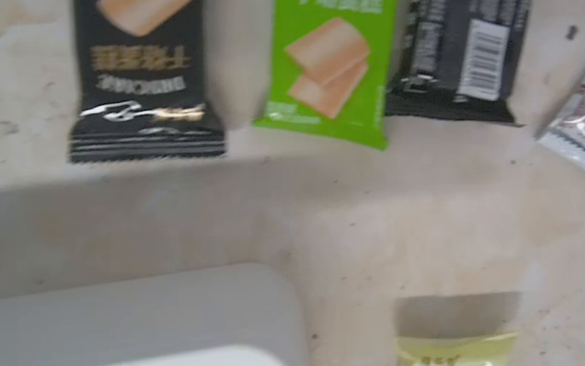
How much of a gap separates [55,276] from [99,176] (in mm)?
41

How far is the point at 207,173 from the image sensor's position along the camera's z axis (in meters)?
0.195

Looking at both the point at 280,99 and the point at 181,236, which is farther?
the point at 181,236

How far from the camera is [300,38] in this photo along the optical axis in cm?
17.1

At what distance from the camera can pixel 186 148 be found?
0.600ft

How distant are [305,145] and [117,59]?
2.84 inches

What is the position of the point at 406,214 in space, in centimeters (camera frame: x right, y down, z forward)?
(4.8, 1.2, 19.8)

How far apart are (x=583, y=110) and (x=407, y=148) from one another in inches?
2.81

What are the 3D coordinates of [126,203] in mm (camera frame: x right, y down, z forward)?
(-62, 7, 198)

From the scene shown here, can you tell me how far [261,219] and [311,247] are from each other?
0.023m

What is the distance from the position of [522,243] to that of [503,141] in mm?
43

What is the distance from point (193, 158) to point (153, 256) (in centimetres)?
4.0

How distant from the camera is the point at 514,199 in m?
0.197

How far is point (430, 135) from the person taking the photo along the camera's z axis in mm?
191

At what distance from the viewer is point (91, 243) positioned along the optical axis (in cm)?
20.1

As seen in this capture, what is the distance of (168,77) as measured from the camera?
17.2cm

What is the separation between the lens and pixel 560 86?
18.7 centimetres

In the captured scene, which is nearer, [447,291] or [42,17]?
[42,17]

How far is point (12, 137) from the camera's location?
0.630ft

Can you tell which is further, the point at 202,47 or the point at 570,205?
the point at 570,205

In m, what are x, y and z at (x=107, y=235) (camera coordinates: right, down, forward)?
(-0.070, 0.018, 0.200)
